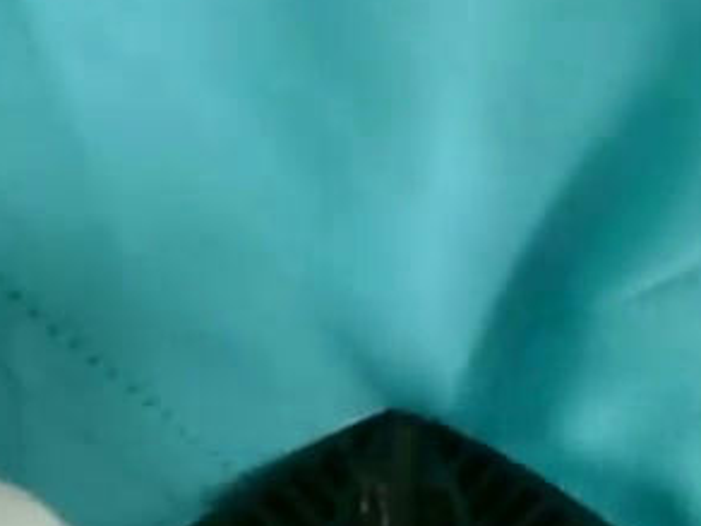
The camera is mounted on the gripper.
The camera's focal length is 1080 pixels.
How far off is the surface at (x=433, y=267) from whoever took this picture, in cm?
11.5

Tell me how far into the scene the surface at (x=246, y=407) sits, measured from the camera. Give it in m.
0.121

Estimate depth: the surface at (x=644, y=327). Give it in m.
0.116

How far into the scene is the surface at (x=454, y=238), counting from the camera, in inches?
4.5

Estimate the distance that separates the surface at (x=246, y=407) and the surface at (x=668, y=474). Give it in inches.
1.9

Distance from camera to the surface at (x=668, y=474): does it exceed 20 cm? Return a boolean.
False

